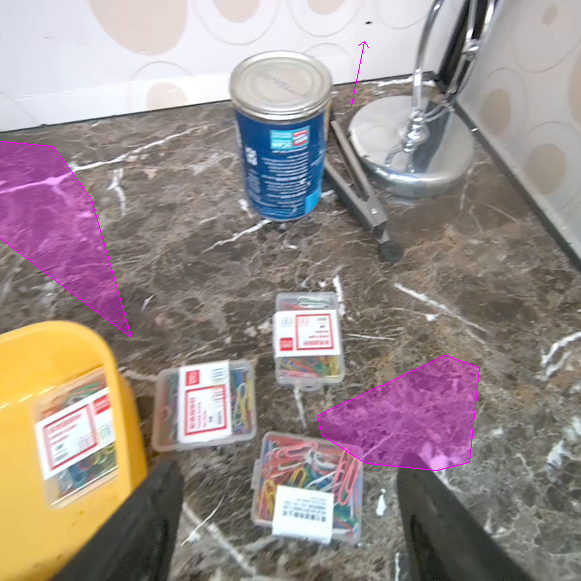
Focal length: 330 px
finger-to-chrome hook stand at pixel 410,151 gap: 355mm
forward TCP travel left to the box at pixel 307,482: 72mm
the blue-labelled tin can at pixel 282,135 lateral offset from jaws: 9mm left
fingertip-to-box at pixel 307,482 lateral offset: 9mm right
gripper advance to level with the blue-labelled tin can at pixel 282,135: 217mm
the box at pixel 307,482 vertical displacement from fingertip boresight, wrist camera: 108mm down
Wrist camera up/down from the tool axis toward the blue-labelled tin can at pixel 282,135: Up
